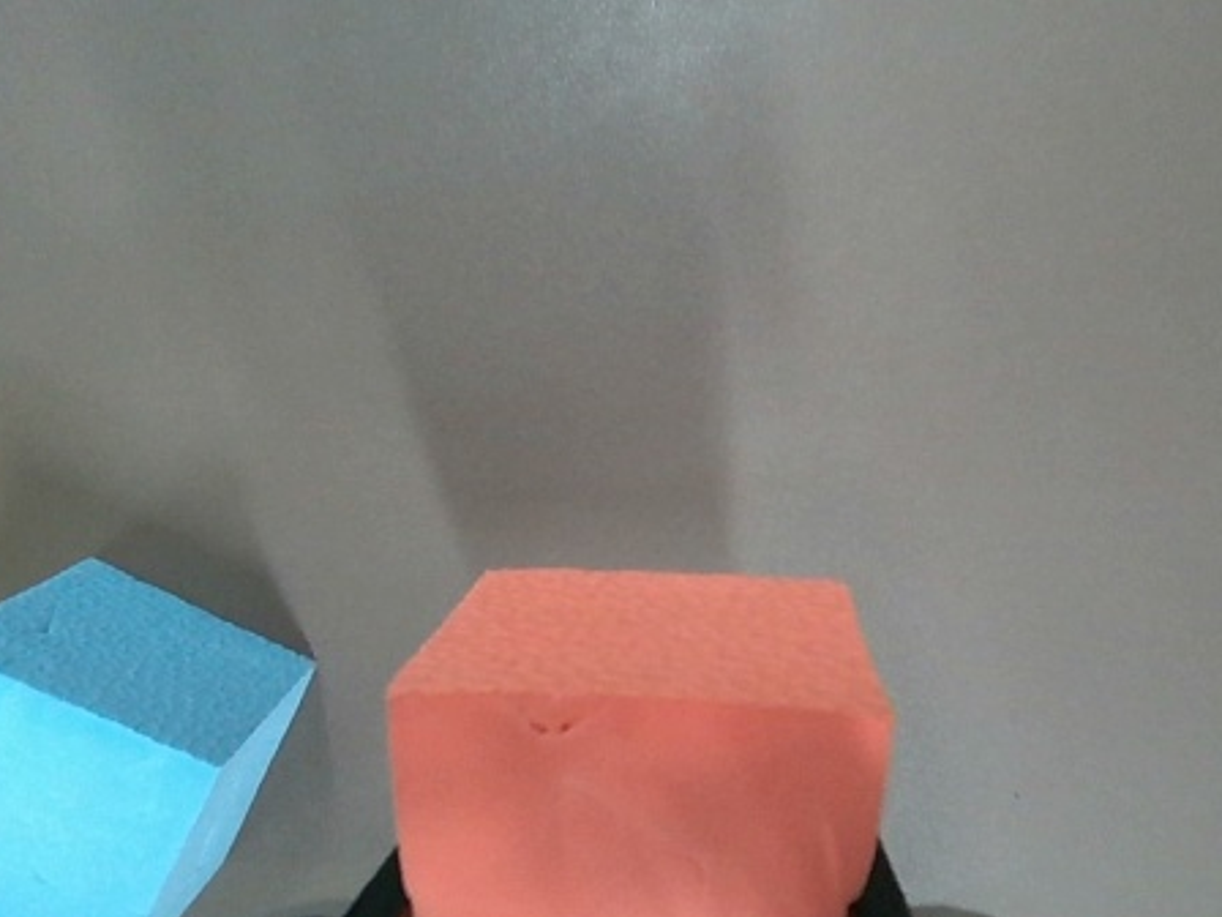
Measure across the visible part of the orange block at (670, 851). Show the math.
Physical size: about 5.6 cm
Opposite edges: (402, 851), (871, 851)
Apparent size = 871 - 402 = 469 px
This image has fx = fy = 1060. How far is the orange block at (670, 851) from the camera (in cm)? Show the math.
Depth = focal length * physical size / apparent size = 1060 * 5.6 / 469 = 12.7 cm
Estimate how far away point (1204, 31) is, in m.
0.24
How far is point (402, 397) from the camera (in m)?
0.25
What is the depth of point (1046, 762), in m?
0.28
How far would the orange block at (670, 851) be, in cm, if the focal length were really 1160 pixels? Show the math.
Depth = focal length * physical size / apparent size = 1160 * 5.6 / 469 = 13.9 cm
